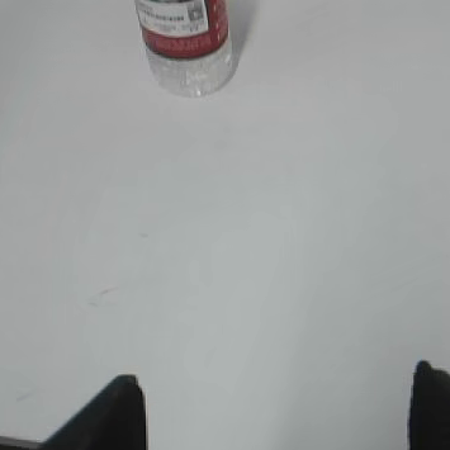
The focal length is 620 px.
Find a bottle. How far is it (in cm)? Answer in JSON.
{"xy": [185, 32], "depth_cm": 42.7}
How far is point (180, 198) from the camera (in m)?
0.416
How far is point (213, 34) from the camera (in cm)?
43.9
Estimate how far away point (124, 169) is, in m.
0.431
